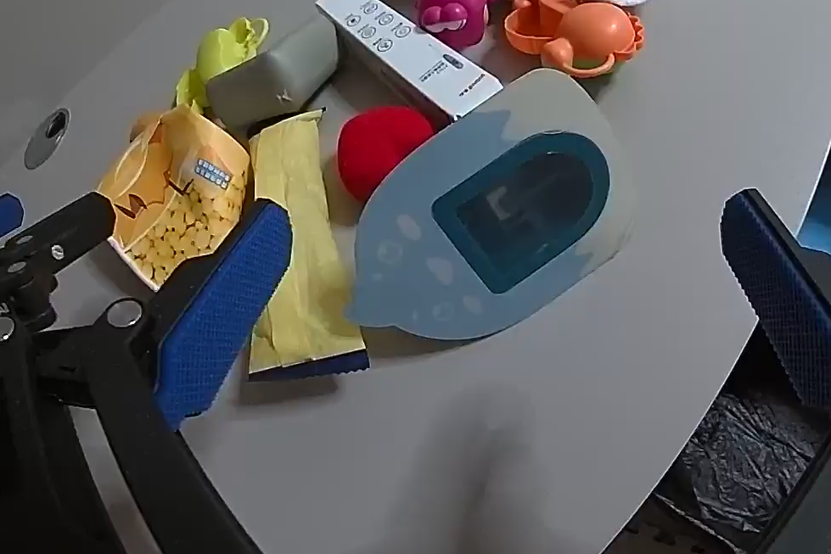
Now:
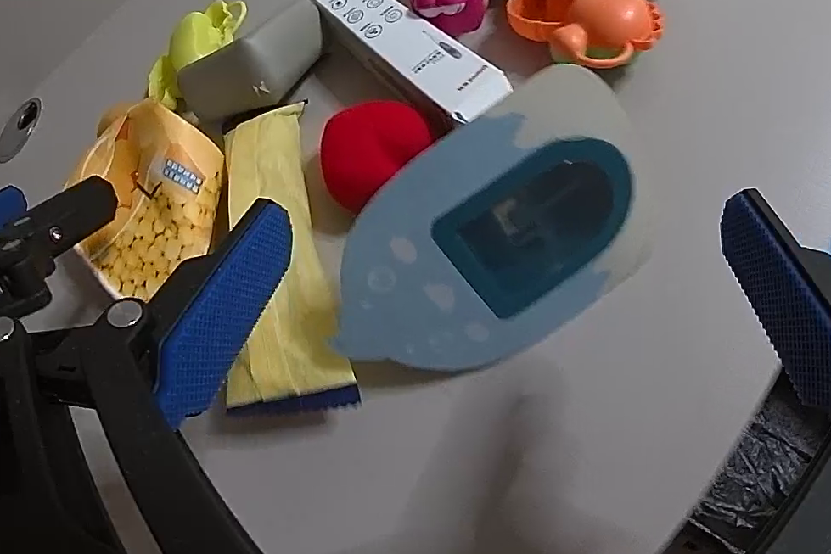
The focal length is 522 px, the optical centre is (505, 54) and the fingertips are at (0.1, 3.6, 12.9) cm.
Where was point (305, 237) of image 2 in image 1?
[321, 226]
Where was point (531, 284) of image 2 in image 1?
[521, 264]
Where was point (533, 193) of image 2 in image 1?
[521, 181]
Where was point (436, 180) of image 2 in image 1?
[435, 167]
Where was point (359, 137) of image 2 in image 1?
[371, 138]
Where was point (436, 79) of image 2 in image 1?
[440, 86]
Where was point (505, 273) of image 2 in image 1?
[498, 254]
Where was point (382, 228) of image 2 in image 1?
[389, 208]
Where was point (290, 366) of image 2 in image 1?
[308, 334]
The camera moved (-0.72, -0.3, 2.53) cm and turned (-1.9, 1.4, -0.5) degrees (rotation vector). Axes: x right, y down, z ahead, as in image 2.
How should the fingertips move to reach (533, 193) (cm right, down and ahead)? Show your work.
Same point in image 1: (521, 181)
Lens distortion: small
Corrected for the turn = (521, 181) rotated by (1.9, -1.4, 0.5) degrees = (507, 163)
Parallax in y = 163 - 193 = -30 px
Pixels from centre = 163 - 54 = 109 px
Depth = (focal length * move down - pixels from centre * move ahead) / parallax = (522 * (-0.3) - 109 * 2.53) / (-30) = (-156.6 - 275.77) / (-30) = -432.37 / (-30) = 14.4 cm
Right of the camera = (x - centre x) * depth / focal length = (533 - 505) * 14.4 / 522 = 0.8 cm
Down from the camera = (y - centre y) * depth / focal length = (193 - 54) * 14.4 / 522 = 3.8 cm
Offset = (right, down, depth) - fingertips = (0.8, 3.8, 14.4) - (0.1, 3.6, 12.9) = (0.7, 0.2, 1.5) cm
If I closed now, would that point be between the fingertips? maybe
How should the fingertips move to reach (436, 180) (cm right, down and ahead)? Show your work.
Same point in image 1: (435, 167)
Lens distortion: small
Corrected for the turn = (435, 167) rotated by (1.9, -1.4, 0.5) degrees = (422, 149)
Parallax in y = 149 - 180 = -31 px
Pixels from centre = 149 - 54 = 95 px
Depth = (focal length * move down - pixels from centre * move ahead) / parallax = (522 * (-0.3) - 95 * 2.53) / (-31) = (-156.6 - 240.35) / (-31) = -396.95 / (-31) = 12.8 cm
Right of the camera = (x - centre x) * depth / focal length = (436 - 505) * 12.8 / 522 = -1.7 cm
Down from the camera = (y - centre y) * depth / focal length = (180 - 54) * 12.8 / 522 = 3.1 cm
Offset = (right, down, depth) - fingertips = (-1.7, 3.1, 12.8) - (0.1, 3.6, 12.9) = (-1.8, -0.5, -0.1) cm
If I closed now, would that point be between the fingertips? yes
